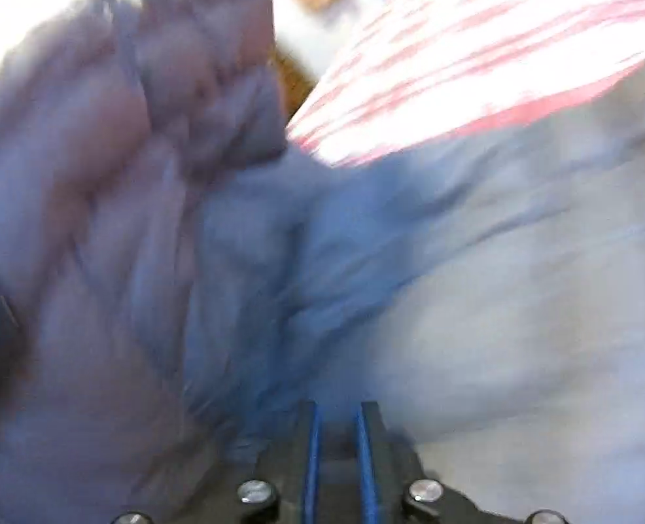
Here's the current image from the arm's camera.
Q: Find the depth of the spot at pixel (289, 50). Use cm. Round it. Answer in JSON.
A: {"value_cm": 215}
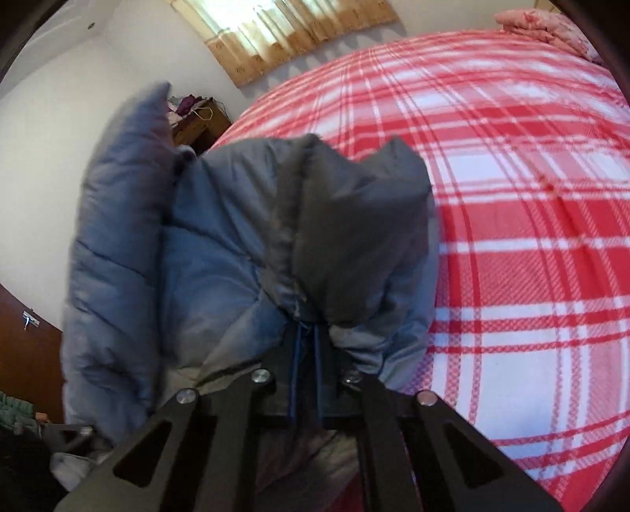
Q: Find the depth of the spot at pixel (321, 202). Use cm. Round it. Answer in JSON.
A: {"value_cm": 8}
